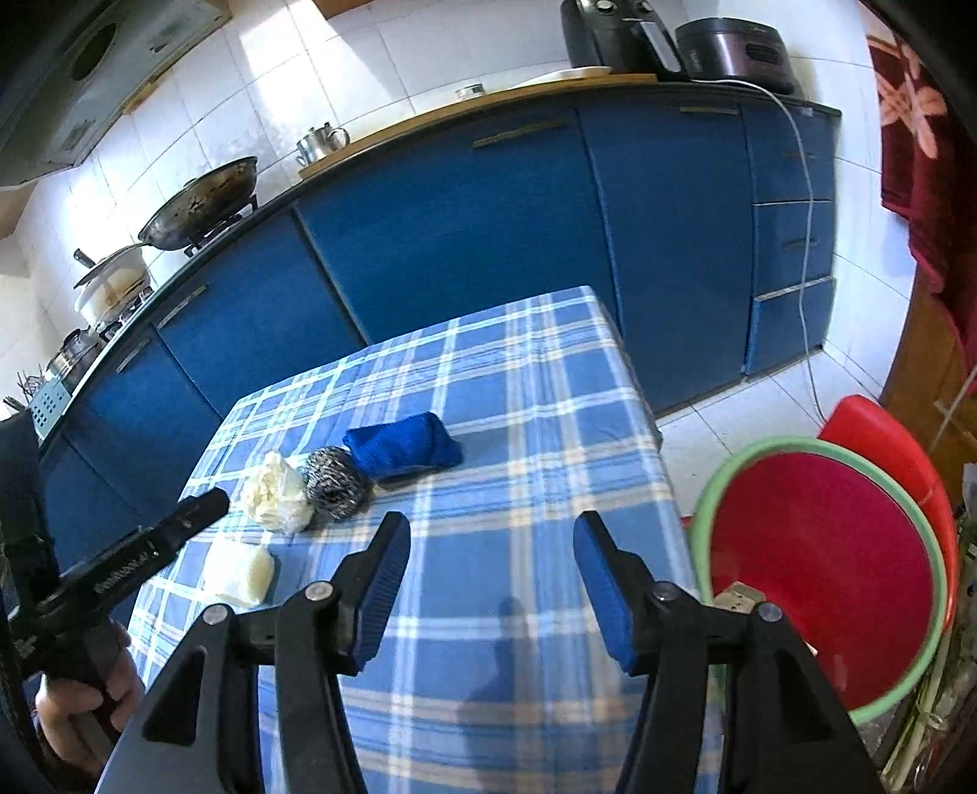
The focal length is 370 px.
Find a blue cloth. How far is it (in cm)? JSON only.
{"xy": [412, 444], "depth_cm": 24.8}
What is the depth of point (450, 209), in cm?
51.2
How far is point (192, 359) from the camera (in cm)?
56.0
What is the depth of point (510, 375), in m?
0.32
